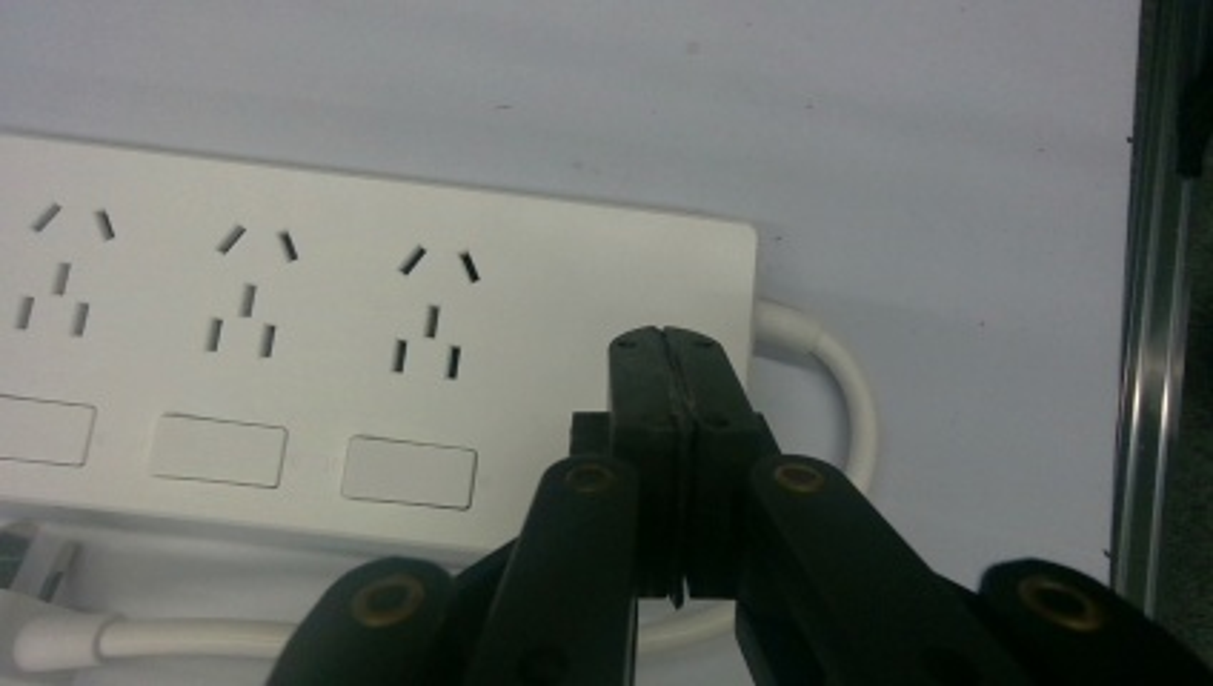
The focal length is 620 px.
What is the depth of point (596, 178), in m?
0.177
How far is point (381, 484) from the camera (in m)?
0.140
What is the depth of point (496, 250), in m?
0.149
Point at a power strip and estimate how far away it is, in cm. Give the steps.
Pixel: (304, 341)
Edges: (343, 534), (383, 182)
Size in pixels = sqrt((383 - 343)^2 + (534 - 182)^2) = 354 px
Real size: about 8.3 cm
Distance = focal length * real size / size in pixels = 620 * 8.3 / 354 = 14.5 cm
